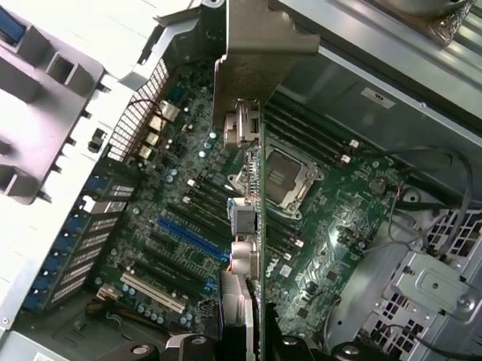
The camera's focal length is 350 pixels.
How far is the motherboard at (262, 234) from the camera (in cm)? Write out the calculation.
True span ≈ 30.4 cm
Opposite edges: (127, 160), (346, 280)
Span in the image = √((346 - 127)² + (280 - 160)²) = 250 px
Depth = focal length · true span / span in the image = 350 · 30.4 / 250 = 42.6 cm
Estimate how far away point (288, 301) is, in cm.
43.2
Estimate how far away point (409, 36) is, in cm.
44.0
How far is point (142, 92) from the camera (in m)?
0.34
